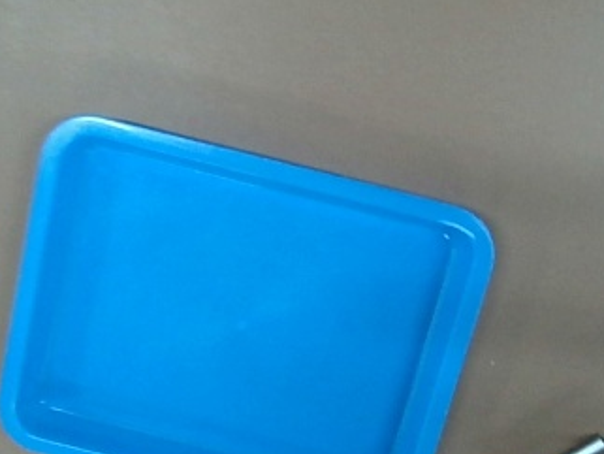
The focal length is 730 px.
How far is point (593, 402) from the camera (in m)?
0.580
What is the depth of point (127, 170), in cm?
54.9
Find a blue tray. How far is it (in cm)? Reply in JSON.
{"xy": [243, 326], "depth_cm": 57.1}
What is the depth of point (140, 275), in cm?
56.4
